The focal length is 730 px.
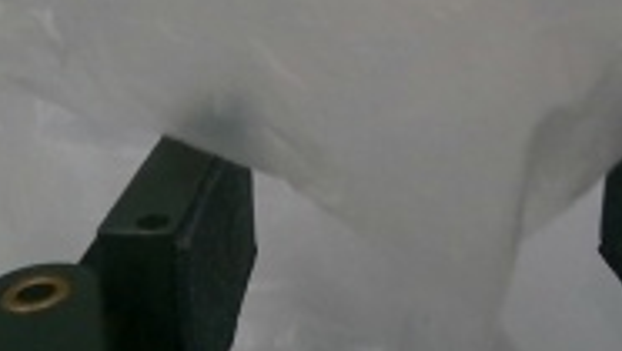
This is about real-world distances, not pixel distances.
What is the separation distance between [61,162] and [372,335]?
0.06 metres

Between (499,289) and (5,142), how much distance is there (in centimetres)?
8.8

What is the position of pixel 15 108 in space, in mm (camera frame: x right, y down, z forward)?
(-54, -12, 136)

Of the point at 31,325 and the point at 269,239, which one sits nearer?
the point at 31,325

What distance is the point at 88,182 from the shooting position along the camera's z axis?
12.8 centimetres

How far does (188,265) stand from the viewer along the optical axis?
71mm

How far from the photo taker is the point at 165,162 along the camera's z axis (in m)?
0.09

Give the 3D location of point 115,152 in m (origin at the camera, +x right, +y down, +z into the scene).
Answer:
(-0.035, -0.004, 0.133)

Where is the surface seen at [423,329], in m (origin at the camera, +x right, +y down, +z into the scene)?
(0.019, 0.025, 0.122)

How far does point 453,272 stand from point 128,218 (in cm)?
6.1

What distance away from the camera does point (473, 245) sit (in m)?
0.12

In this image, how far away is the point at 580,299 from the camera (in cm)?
12.9

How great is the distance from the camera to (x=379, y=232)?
0.12 m

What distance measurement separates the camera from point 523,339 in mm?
127

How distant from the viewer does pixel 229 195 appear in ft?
0.29

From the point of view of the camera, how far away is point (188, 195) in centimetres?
7.7

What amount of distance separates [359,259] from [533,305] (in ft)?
0.10

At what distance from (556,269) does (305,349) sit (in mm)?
44

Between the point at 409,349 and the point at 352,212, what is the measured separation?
2.5cm
